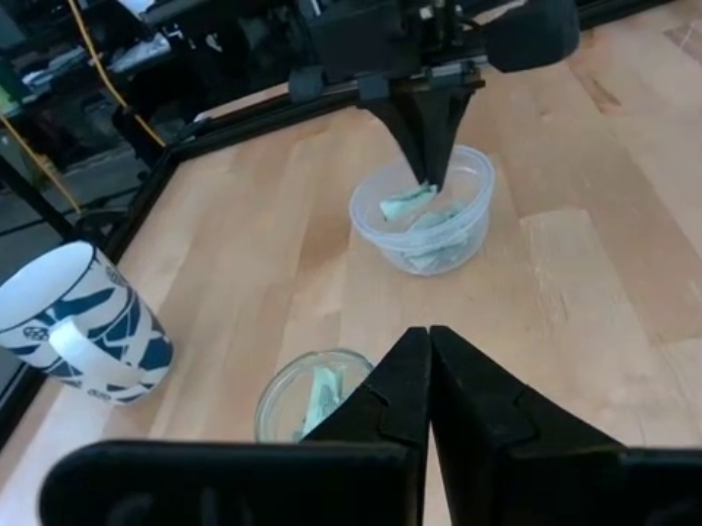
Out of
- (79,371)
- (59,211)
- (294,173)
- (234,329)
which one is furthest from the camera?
(59,211)

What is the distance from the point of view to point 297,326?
35.6cm

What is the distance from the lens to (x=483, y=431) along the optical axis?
0.063 meters

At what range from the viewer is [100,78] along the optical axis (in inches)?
74.83

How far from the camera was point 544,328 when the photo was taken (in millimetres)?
275

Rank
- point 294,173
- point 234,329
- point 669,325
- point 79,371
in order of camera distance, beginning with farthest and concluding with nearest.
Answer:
1. point 294,173
2. point 234,329
3. point 79,371
4. point 669,325

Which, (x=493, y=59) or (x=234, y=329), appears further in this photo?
(x=234, y=329)

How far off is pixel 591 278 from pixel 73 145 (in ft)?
12.197

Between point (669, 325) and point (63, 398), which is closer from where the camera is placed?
point (669, 325)

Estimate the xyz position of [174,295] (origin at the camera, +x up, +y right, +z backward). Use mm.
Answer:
(-31, -164, -448)

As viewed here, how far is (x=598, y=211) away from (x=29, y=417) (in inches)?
18.65

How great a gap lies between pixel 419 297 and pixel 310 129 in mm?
353

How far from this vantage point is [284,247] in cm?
43.8

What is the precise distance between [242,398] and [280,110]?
1.478 feet

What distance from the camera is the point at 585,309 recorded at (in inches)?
10.78

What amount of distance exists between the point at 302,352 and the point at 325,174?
0.234 metres

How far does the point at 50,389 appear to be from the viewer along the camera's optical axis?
0.413 meters

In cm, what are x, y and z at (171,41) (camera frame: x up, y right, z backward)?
(45.2, -36.5, -98.2)

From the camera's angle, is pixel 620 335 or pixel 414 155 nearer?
pixel 620 335

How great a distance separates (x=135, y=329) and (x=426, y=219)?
221 mm

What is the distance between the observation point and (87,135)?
3.236 meters

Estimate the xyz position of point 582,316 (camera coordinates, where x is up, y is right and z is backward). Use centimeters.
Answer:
(-3.1, 13.7, -27.1)

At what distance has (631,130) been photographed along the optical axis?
1.231ft
